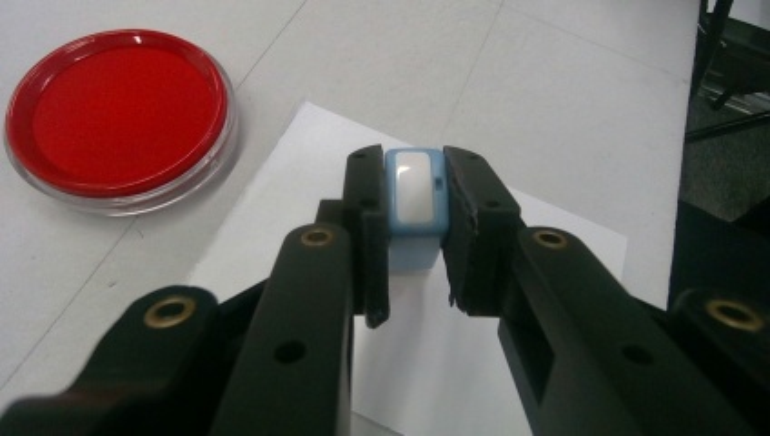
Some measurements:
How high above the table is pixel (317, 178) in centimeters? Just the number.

0.0

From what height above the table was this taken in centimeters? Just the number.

14.4

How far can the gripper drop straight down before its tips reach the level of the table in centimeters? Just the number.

4.8

